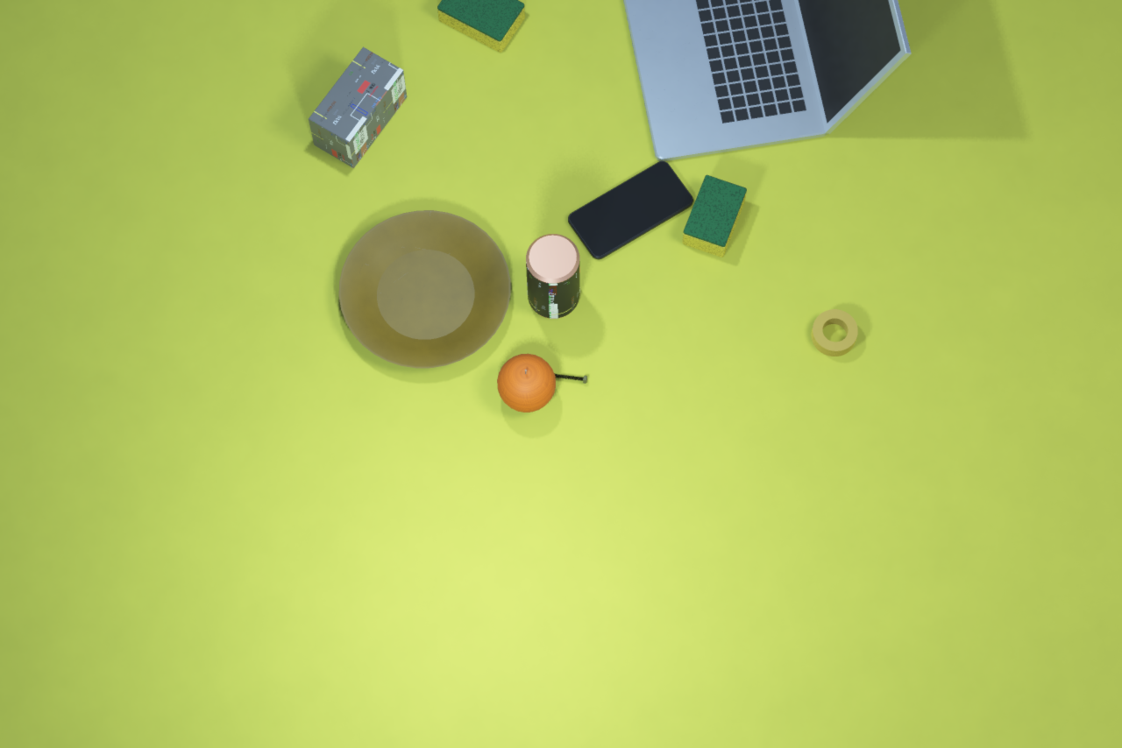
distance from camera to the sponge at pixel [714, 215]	3.03 meters
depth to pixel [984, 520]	2.93 meters
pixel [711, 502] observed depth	2.94 meters
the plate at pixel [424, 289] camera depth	3.04 meters
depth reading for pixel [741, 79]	3.13 meters
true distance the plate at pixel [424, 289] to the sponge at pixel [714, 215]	0.38 meters
